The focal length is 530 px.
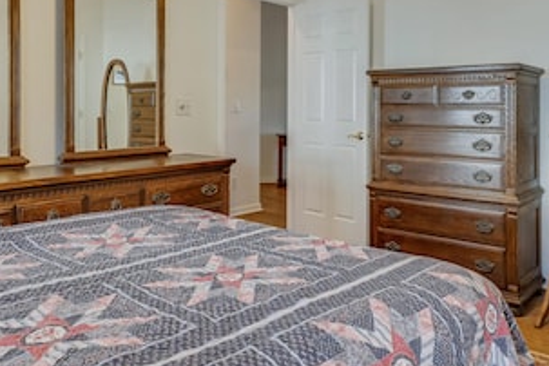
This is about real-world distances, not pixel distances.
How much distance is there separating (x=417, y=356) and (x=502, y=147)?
2.19 meters

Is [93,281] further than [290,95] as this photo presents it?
No

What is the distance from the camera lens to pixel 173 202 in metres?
2.96

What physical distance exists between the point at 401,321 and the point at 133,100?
8.60 ft

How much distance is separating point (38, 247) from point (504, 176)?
240 centimetres

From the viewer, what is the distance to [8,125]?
285cm

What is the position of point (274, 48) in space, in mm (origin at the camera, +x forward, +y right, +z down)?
(7609, 23, -2006)

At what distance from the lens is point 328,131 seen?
166 inches

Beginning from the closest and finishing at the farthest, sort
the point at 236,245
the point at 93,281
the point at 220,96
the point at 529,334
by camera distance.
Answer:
1. the point at 93,281
2. the point at 236,245
3. the point at 529,334
4. the point at 220,96

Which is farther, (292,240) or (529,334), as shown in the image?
(529,334)

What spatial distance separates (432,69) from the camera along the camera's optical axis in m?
3.11

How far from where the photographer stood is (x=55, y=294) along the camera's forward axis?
1200 mm

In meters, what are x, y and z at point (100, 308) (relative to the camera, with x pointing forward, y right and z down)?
(1.12, -0.33, 0.24)

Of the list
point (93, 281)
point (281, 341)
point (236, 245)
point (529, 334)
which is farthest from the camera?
point (529, 334)

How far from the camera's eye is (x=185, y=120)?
12.0 feet

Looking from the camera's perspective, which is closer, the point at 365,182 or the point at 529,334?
the point at 529,334

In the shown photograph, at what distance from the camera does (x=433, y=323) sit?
114 cm

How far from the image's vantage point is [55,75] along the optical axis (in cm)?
302

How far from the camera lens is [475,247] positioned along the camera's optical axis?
10.1 feet

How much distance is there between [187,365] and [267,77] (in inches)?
277

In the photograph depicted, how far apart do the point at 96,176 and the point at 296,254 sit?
1.48 meters

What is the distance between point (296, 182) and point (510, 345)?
3.24m

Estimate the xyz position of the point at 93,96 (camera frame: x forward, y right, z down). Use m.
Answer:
(3.15, -1.03, -0.52)
